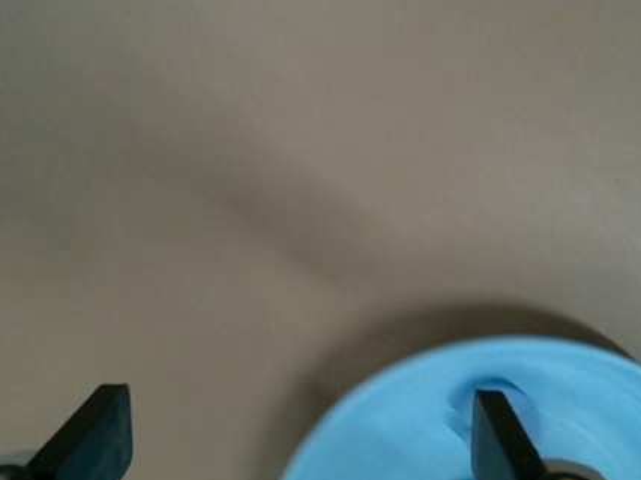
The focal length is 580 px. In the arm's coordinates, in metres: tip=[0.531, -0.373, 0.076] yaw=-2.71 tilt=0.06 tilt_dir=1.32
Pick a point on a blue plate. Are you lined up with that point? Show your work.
Blue plate: pixel (380, 476)
Where the gripper would land: (322, 317)
Offset right in the image ≈ 0.023 m
Offset up in the image ≈ -0.068 m
Image right, in the arm's axes = (cos(yaw), sin(yaw)) = (cos(-2.71), sin(-2.71)) = (-0.908, -0.418)
Image up, in the arm's axes = (-sin(yaw), cos(yaw)) = (0.418, -0.908)
Move = offset right · image right + offset up · image up = 0.023 · (-0.908, -0.418) + (-0.068) · (0.418, -0.908) = (-0.049, 0.052) m
Goal = tip + move = (0.531, -0.373) + (-0.049, 0.052) = (0.482, -0.321) m
Length of the move = √((-0.049)² + 0.052²) = 0.071 m
Lined up (within 0.02 m)? 0.071 ≥ 0.02, so no
